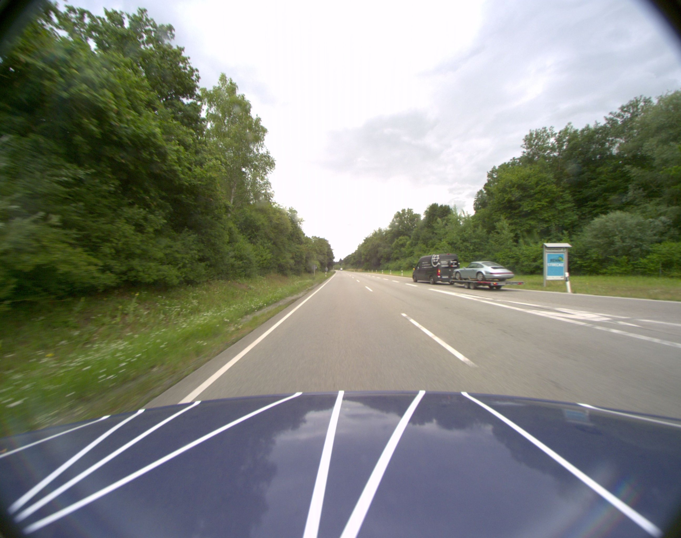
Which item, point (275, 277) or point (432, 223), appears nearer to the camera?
point (275, 277)

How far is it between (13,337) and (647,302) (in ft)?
63.7

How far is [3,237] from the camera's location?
430 cm

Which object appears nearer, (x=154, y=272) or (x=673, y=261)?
(x=154, y=272)

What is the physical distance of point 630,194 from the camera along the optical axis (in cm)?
2693

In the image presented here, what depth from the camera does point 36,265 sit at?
16.1ft

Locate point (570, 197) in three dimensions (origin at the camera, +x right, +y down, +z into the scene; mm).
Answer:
(31767, -10247, 33214)

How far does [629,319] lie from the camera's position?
21.8 ft

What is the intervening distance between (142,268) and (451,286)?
18628 millimetres

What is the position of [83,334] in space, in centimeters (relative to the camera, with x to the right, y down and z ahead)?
(-631, 152, 585)

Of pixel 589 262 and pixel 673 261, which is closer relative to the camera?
pixel 673 261

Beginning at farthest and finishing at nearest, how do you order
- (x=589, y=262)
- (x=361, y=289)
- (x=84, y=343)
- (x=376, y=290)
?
1. (x=589, y=262)
2. (x=361, y=289)
3. (x=376, y=290)
4. (x=84, y=343)

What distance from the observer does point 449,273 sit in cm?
1802

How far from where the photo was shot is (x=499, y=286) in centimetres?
1318

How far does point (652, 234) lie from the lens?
2538 centimetres

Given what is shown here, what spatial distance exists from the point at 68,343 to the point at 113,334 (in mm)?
886

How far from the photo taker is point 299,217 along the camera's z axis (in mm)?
34601

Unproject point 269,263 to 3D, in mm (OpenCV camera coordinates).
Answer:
(-6842, -805, 22724)

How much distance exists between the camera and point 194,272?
1148 cm

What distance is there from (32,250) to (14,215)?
2.82 ft

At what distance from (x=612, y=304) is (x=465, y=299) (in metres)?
5.01

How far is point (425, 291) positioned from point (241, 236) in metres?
14.8

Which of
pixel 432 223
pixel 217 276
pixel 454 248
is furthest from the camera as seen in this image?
pixel 432 223
